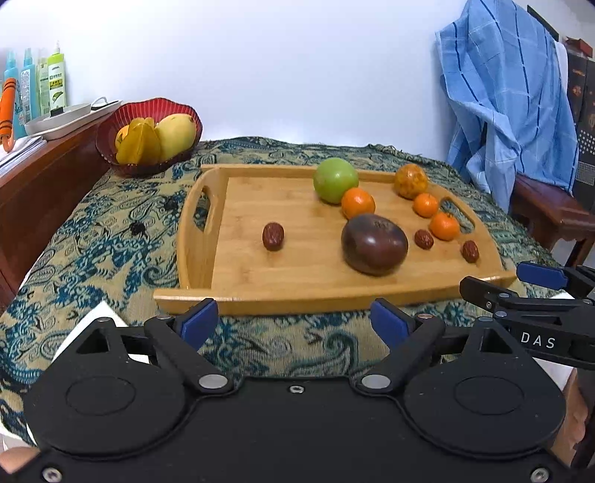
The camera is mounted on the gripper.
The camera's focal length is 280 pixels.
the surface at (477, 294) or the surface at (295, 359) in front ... the surface at (477, 294)
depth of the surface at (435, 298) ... 24.6 centimeters
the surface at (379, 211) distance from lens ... 36.7 centimeters
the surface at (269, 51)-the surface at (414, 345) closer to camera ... the surface at (414, 345)
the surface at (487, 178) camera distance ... 62.3 centimeters
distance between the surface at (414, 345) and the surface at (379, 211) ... 30.7 centimeters
